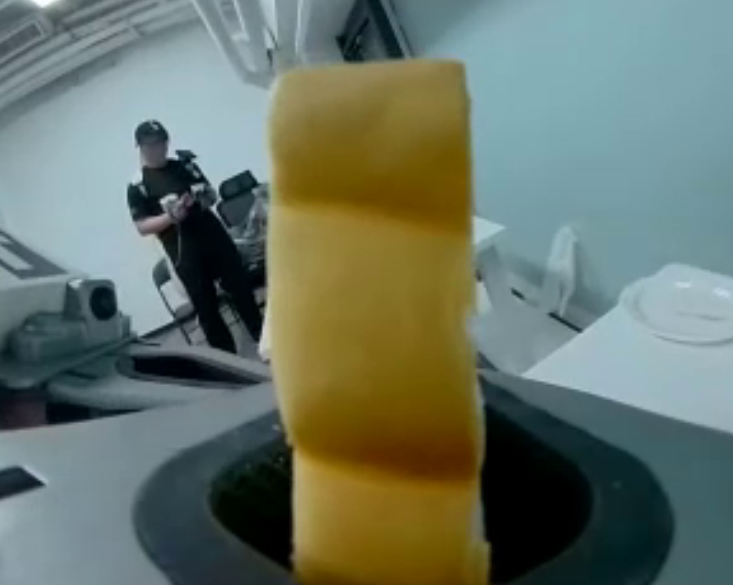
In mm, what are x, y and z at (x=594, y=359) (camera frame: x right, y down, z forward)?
(265, 91, 420)

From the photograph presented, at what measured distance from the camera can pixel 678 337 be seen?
360 millimetres

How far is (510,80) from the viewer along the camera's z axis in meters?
1.051

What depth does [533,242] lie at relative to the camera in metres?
1.521

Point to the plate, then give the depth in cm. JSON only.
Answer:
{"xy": [696, 303], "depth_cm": 37.6}

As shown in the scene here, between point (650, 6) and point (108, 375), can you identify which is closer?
point (108, 375)

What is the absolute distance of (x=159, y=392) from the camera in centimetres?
14.7

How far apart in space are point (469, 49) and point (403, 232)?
143.5 cm

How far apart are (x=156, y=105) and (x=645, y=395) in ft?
13.460

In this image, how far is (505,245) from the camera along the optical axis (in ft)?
5.927

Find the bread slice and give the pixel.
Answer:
[375, 309]

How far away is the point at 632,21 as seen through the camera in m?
0.539

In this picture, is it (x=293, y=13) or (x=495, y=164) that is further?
(x=293, y=13)

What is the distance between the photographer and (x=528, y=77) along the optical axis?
0.963 metres

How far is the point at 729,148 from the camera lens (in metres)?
0.510

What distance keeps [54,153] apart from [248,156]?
6.494 feet

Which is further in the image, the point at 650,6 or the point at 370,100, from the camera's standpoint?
the point at 650,6

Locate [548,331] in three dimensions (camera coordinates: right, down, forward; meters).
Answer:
(0.742, 0.187, 1.514)

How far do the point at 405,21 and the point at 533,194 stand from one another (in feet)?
3.342
